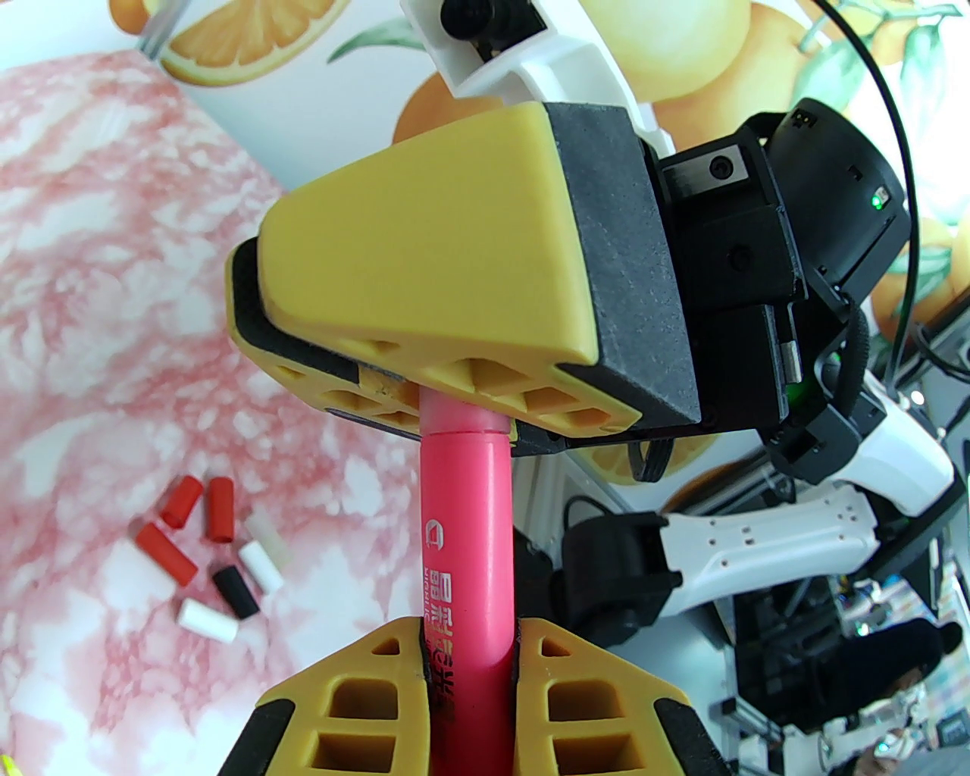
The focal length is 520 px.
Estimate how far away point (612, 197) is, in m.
0.065
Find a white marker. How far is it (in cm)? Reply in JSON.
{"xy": [197, 618], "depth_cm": 21.5}
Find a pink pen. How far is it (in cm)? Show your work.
Pixel: (466, 451)
Endpoints: (423, 583), (513, 581)
Apparent size = sqrt((513 - 423)^2 + (583 - 581)^2) = 90 px
Actual size: about 1.4 cm
Depth = focal length * actual size / apparent size = 520 * 1.4 / 90 = 8.1 cm
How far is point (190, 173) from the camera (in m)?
0.408
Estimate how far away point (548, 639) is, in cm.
8.0
